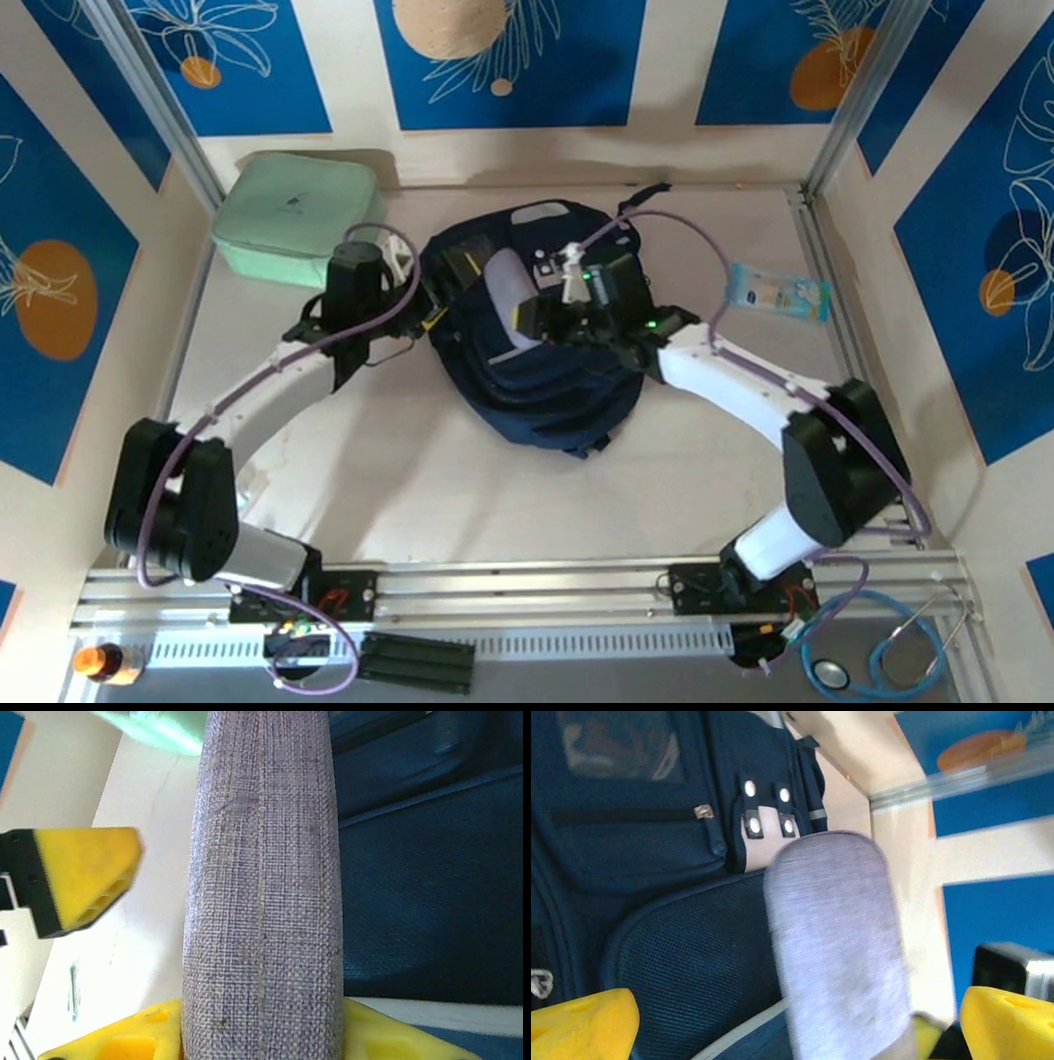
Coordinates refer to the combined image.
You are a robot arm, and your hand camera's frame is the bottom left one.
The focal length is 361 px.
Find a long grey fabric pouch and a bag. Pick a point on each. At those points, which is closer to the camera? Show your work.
Long grey fabric pouch: pixel (262, 880), depth: about 6.7 cm
Bag: pixel (439, 900), depth: about 15.3 cm
Comparison: 6.7 < 15.3
Answer: long grey fabric pouch
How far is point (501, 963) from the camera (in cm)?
13.0
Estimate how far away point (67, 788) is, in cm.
61.0
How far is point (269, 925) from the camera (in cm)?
6.5
